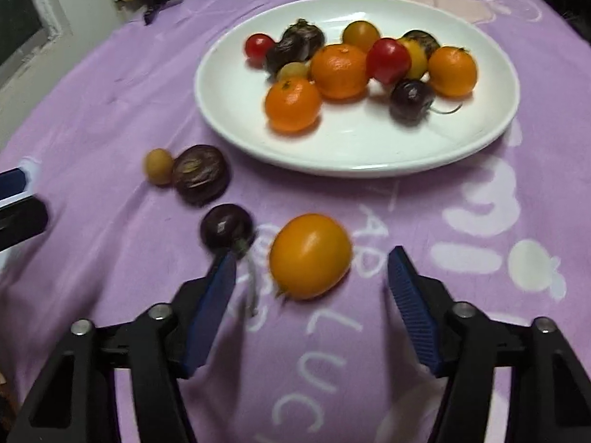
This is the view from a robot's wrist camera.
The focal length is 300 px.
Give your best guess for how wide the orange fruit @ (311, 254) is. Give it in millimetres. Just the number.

38

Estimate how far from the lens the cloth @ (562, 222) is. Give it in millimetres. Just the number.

135

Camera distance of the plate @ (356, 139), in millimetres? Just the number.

190

